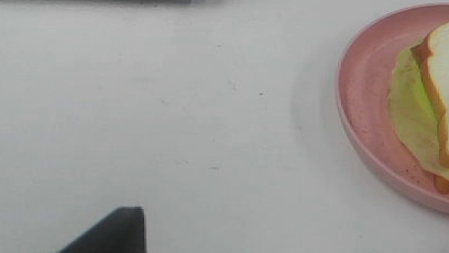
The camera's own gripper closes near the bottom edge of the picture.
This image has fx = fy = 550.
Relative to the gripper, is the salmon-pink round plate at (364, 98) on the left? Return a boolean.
False

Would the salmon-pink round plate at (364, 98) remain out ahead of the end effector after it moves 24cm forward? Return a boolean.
True

